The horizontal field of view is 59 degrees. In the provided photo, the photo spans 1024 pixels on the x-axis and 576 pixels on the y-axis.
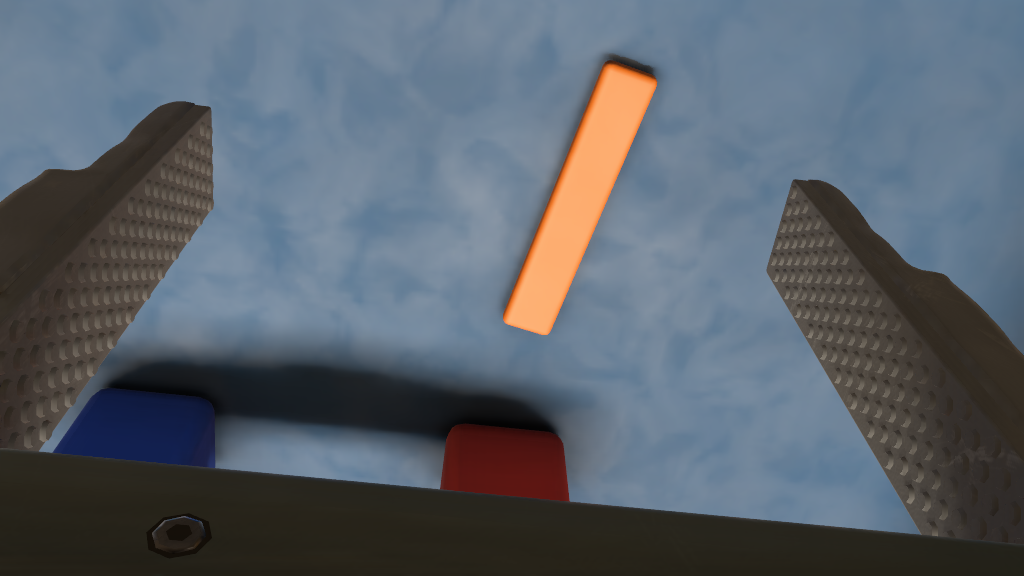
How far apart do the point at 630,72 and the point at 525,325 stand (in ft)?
0.379

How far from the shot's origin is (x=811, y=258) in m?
0.189

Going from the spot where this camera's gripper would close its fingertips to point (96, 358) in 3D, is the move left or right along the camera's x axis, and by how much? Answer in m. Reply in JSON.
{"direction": "left", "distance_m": 0.064}

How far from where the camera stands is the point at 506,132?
361 millimetres

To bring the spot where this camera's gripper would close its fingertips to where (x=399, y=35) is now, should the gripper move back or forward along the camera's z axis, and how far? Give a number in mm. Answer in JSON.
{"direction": "forward", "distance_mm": 136}

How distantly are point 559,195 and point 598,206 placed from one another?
0.054 feet

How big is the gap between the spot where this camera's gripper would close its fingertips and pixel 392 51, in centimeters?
16.0

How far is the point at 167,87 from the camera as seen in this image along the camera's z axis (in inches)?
13.81

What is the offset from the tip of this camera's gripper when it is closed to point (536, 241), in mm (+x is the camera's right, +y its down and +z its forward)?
(12, 3, 168)

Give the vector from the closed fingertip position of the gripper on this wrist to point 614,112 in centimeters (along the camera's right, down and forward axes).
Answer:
(4.2, -4.6, 14.3)

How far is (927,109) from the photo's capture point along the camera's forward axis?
0.360m

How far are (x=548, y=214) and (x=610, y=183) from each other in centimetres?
2.8

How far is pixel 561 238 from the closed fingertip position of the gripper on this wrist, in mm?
168

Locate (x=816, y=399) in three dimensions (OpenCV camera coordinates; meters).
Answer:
(0.141, 0.052, 0.422)

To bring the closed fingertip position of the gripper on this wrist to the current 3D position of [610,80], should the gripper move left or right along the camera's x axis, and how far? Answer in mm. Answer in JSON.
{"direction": "right", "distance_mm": 39}

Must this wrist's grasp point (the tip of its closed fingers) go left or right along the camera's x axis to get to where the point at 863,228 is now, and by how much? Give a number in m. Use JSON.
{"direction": "right", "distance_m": 0.072}

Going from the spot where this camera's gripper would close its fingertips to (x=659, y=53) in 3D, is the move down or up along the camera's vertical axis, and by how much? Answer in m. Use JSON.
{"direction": "up", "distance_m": 0.068}

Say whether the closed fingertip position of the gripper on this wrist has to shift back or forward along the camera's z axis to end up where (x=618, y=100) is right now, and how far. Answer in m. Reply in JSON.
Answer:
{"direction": "forward", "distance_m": 0.141}

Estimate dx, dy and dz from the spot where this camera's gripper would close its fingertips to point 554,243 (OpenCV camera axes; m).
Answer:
(0.020, 0.003, 0.168)

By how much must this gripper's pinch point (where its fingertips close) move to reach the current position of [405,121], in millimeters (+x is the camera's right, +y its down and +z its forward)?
(-40, -44, 151)
